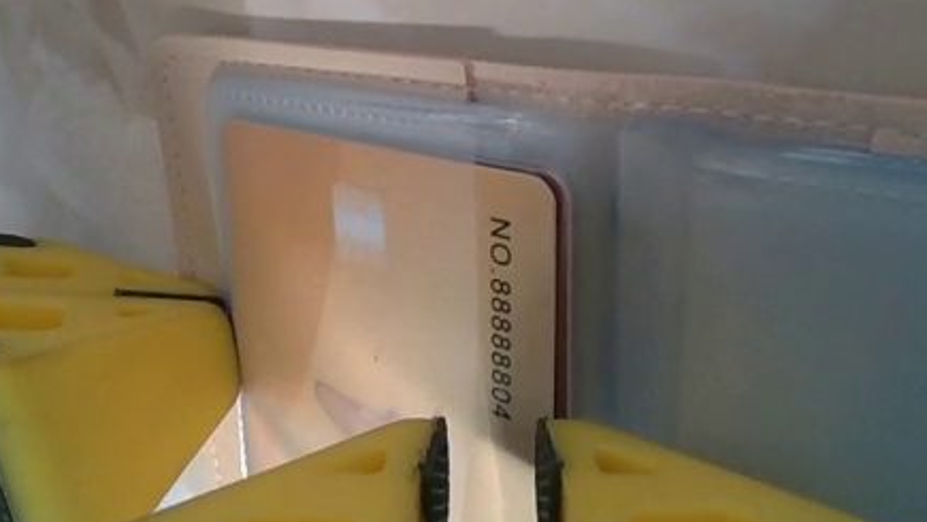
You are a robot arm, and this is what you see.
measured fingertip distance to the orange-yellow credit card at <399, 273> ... 1.0 inches
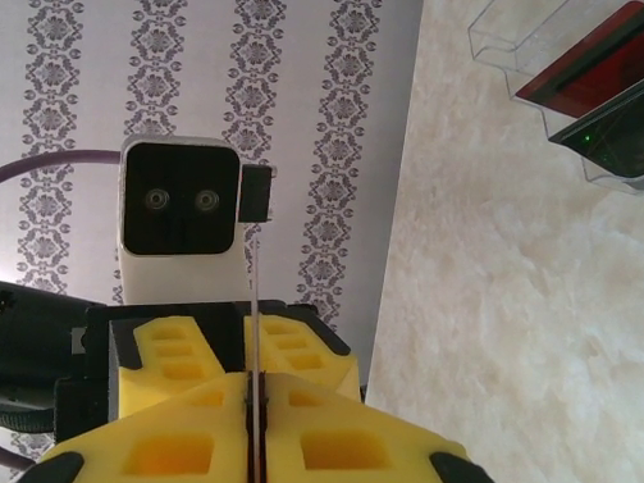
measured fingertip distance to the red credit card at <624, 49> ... 10.0 inches
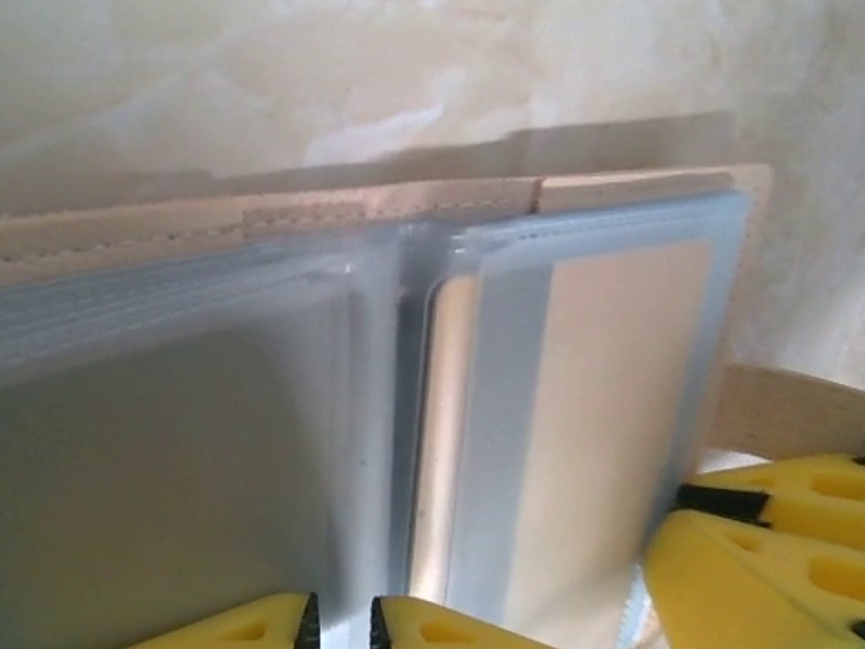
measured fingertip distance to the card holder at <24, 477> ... 1.9 inches
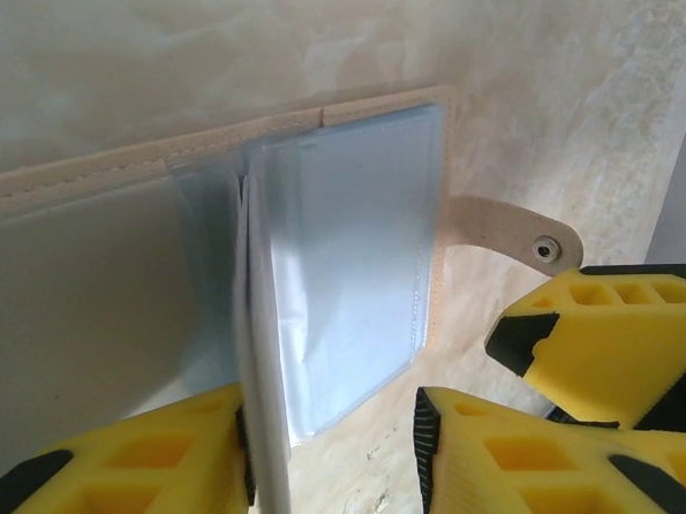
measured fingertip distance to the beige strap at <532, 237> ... 3.6 inches
